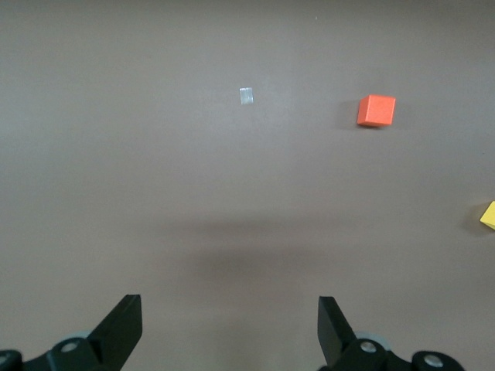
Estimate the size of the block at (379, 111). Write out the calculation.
Physical size ≈ 5.9 cm
Edge pixels: (359, 109), (393, 113)
Apparent size = √((393 - 359)² + (113 - 109)²) = 34 px
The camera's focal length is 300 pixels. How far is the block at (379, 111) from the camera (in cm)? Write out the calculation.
Depth = focal length × physical size / apparent size = 300 × 5.9 / 34 = 52.1 cm
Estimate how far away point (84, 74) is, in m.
0.58
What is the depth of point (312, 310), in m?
0.64
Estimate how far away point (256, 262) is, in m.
0.63
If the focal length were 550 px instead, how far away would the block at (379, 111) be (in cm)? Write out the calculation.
Depth = focal length × physical size / apparent size = 550 × 5.9 / 34 = 95.4 cm
